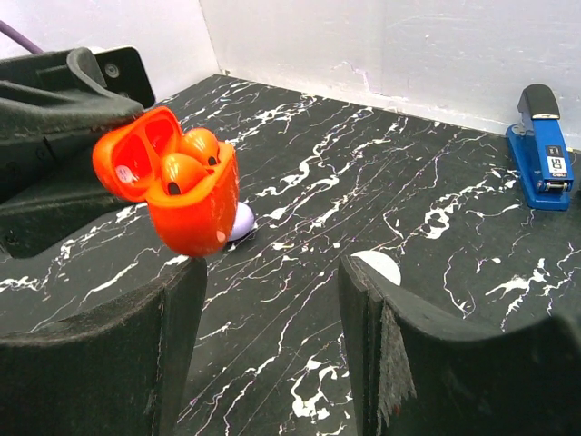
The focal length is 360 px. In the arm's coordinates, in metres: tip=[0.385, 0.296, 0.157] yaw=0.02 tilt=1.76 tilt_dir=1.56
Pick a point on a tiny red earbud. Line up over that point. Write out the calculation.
Tiny red earbud: pixel (182, 172)
Spot straight below the gripper: (310, 404)
Error right in the picture: about -0.017 m
Error up in the picture: about -0.012 m, after correcting for the viewing angle (in raw pixels, the point is above the landing spot)
Picture right, in the arm's axes = (cos(yaw), sin(yaw)) = (cos(0.02), sin(0.02)) = (1.000, 0.020)
Picture up, in the arm's axes = (-sin(yaw), cos(yaw)) = (-0.020, 1.000)
Move = error right * picture right + error up * picture up = -0.017 * (1.000, 0.020) + (-0.012) * (-0.020, 1.000) = (-0.017, -0.012) m
Target = tip + move = (0.385, 0.296) + (-0.017, -0.012) = (0.368, 0.284) m
Length of the move = sqrt((-0.017)^2 + (-0.012)^2) = 0.021 m
Lined up before the move (within 0.02 m)? 0.021 >= 0.02, so no
